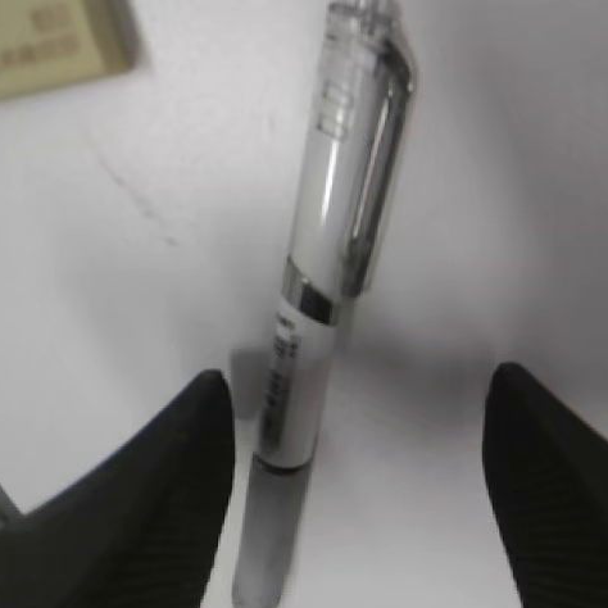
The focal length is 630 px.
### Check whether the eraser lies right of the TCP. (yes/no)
no

